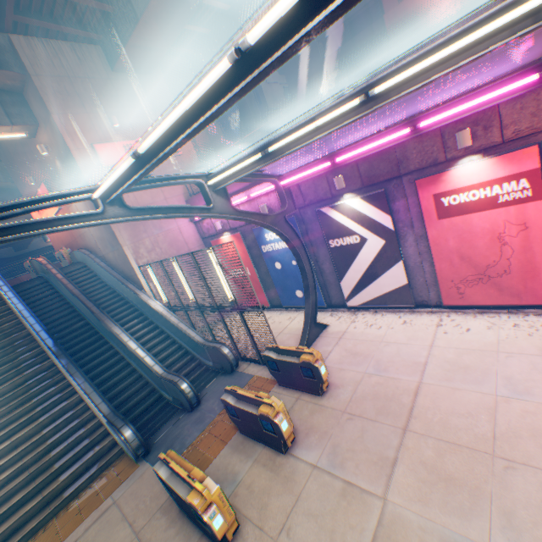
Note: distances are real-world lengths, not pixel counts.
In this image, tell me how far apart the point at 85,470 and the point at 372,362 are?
9.27m

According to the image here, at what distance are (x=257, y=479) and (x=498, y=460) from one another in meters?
4.78

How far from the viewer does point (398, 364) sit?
7.83 m

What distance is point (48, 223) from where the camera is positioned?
16.3ft

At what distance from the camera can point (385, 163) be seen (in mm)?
8445

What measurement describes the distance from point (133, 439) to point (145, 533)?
7.61 feet

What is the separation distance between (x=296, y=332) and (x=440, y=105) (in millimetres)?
8957

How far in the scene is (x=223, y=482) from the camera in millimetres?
6418

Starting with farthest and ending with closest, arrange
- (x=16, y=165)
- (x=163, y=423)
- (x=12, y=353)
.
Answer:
1. (x=16, y=165)
2. (x=12, y=353)
3. (x=163, y=423)

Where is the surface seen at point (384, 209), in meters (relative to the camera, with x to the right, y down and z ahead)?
(3.74, -2.03, 8.97)

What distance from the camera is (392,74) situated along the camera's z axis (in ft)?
14.0

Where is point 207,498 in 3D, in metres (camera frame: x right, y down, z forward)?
(-1.14, 4.05, 4.83)

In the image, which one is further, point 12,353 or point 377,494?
point 12,353

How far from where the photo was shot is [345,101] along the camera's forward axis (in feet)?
15.8

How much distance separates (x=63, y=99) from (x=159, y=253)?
7.63 m

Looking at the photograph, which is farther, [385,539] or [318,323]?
[318,323]

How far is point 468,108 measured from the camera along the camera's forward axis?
6109 millimetres

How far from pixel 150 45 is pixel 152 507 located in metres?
17.3

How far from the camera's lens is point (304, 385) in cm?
807

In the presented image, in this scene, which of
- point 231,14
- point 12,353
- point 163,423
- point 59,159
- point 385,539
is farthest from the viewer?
point 231,14

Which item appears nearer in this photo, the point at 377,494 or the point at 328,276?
the point at 377,494

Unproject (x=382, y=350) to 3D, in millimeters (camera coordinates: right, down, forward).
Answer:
(3551, 2525, 8641)

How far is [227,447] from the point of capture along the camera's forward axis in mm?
7316
